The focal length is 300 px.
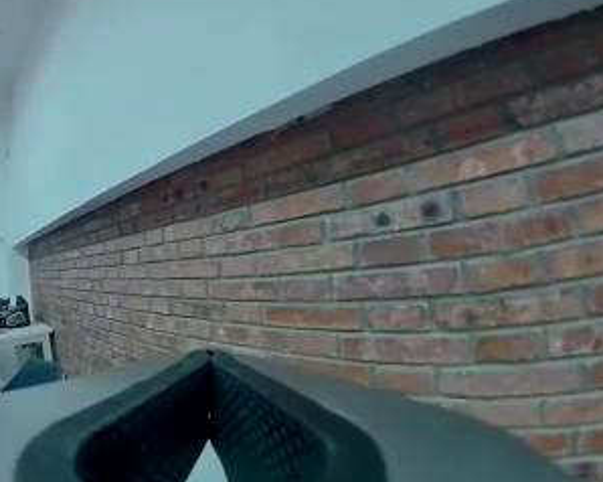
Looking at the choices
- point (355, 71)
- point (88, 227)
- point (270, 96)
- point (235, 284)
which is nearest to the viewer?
point (355, 71)

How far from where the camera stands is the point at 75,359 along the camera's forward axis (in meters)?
1.428

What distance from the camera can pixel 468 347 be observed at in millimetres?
505

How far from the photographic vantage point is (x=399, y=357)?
1.849ft

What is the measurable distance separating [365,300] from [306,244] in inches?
6.34

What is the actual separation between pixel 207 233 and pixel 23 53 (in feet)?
9.004

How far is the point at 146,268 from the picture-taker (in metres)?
0.958

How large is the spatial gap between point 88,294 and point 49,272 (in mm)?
779

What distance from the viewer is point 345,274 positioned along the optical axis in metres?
0.609

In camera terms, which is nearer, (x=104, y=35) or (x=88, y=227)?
(x=104, y=35)

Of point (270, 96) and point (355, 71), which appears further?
point (270, 96)

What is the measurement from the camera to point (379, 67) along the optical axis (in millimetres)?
447

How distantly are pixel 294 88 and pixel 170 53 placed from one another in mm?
408

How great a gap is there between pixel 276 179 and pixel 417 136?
0.303 metres

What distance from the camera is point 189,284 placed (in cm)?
84.5

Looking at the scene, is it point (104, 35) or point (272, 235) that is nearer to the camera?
point (272, 235)

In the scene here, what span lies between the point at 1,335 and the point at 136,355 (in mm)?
1376

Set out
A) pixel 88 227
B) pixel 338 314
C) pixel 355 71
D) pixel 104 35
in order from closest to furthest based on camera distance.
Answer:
pixel 355 71 → pixel 338 314 → pixel 104 35 → pixel 88 227

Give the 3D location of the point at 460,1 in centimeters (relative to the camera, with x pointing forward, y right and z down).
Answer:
(34.3, 23.7, -30.8)

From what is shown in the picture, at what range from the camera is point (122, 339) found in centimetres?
108.9

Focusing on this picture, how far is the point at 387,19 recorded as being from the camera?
39.3 cm

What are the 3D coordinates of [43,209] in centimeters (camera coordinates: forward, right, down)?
(125.3, -137.3, -14.5)

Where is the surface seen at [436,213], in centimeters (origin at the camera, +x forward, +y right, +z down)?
(52.0, 22.6, -4.2)
